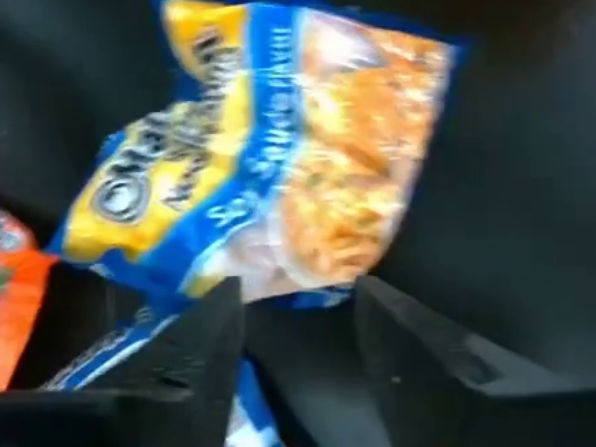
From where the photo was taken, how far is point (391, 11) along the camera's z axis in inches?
7.22

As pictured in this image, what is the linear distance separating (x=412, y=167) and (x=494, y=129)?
5.1 centimetres

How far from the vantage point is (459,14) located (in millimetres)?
179

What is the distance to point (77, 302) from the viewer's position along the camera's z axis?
19.2cm

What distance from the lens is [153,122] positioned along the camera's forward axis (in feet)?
0.530

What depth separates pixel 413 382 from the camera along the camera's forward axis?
0.076m

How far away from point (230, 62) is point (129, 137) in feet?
0.155

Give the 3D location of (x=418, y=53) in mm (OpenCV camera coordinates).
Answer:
(39, -55, 148)

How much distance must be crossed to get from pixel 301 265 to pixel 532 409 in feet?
0.299

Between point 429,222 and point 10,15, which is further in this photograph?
point 10,15

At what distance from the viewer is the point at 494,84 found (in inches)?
6.82

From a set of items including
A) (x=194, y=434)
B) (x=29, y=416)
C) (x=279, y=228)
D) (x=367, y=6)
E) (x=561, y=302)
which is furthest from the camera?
(x=367, y=6)

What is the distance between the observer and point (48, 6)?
0.215 metres

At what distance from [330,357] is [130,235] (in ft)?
0.285

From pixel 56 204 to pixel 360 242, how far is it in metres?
0.147

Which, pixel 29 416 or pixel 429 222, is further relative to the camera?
pixel 429 222

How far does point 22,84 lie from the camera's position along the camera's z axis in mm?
212

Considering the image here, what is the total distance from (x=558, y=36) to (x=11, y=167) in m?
0.243

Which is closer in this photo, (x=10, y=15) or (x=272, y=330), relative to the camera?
(x=272, y=330)

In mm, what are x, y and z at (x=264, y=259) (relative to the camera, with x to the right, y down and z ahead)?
(-11, 11, 138)

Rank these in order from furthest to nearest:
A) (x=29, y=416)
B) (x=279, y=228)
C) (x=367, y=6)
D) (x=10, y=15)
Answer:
(x=10, y=15) → (x=367, y=6) → (x=279, y=228) → (x=29, y=416)

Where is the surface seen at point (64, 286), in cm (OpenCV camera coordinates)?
(-10.6, 2.9, 19.4)

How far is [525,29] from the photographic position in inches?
6.83
